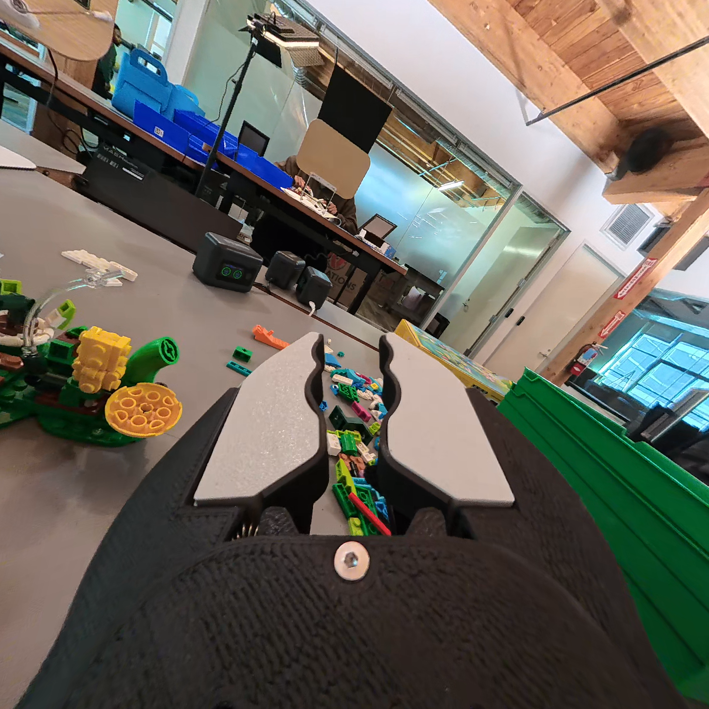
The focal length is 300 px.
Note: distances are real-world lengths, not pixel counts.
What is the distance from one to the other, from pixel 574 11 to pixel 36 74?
4.02m

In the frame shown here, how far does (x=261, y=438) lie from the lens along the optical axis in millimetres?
77

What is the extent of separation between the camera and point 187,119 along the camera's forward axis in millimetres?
1651

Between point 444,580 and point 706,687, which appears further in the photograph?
point 706,687

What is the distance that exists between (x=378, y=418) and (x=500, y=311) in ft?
15.51

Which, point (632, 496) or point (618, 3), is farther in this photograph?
point (618, 3)

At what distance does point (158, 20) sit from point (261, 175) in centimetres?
284.3

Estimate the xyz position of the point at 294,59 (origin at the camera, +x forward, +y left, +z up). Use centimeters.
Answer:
(133.1, 27.0, 131.9)

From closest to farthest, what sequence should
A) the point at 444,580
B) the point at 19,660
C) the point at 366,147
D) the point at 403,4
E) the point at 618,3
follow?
1. the point at 444,580
2. the point at 19,660
3. the point at 366,147
4. the point at 618,3
5. the point at 403,4

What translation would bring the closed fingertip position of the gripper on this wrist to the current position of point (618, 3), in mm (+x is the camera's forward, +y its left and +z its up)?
(1932, -1842, 2444)

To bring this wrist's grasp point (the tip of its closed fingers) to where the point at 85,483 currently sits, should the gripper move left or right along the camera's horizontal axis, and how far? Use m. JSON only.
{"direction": "left", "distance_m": 0.122}

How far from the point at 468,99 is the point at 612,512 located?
4.29 m

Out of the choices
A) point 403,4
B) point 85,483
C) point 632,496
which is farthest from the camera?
point 403,4

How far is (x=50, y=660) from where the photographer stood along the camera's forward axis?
4.4cm

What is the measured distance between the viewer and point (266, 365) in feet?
0.34

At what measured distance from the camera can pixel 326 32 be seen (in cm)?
302.9

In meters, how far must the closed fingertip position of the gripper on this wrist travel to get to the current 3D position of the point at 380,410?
0.21

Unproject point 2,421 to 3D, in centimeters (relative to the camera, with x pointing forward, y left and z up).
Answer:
(13.5, 16.0, -3.0)

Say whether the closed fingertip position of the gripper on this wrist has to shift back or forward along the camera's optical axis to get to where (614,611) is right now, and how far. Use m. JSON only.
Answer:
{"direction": "back", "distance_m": 0.097}

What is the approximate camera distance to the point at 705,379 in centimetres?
399.2

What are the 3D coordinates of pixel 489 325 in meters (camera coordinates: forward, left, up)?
(4.562, -2.064, 0.445)

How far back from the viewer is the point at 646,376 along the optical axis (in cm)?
443.2

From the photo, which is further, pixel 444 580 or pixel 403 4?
pixel 403 4

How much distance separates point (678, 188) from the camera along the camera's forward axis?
2.97m

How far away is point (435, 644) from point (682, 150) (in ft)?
16.68

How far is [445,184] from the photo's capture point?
3702 millimetres

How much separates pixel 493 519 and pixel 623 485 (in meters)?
0.29
